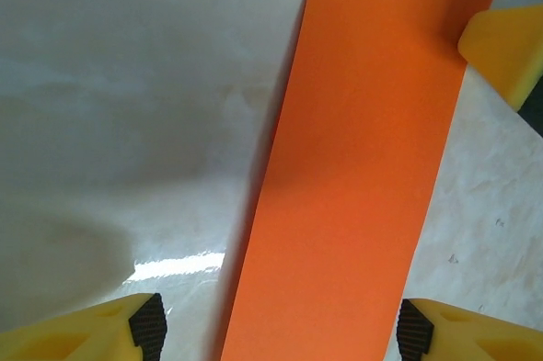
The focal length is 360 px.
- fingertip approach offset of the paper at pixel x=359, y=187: 62 millimeters.
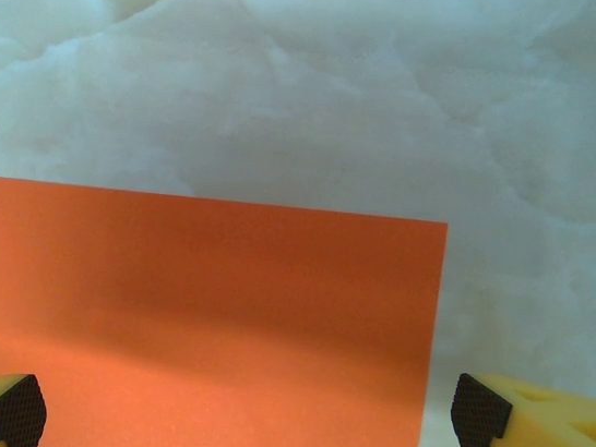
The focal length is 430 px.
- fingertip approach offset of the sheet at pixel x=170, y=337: 23 millimeters.
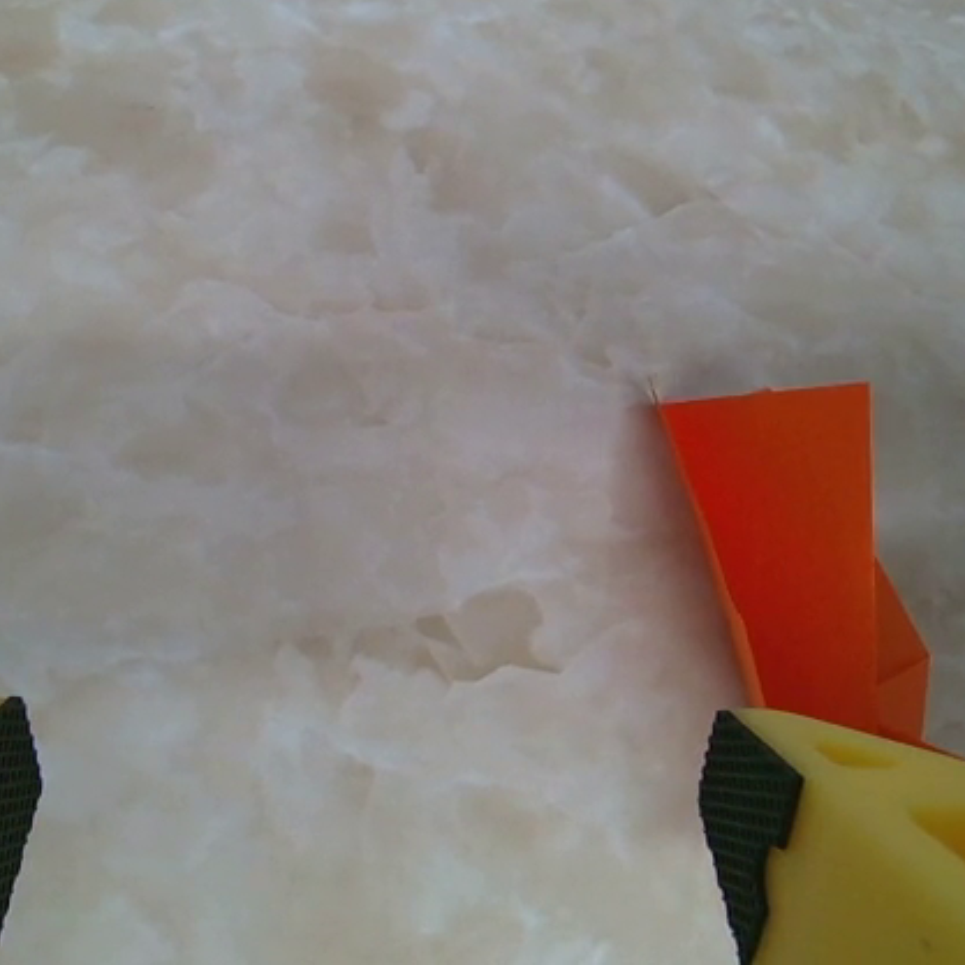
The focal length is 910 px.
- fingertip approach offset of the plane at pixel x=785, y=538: 160 millimeters.
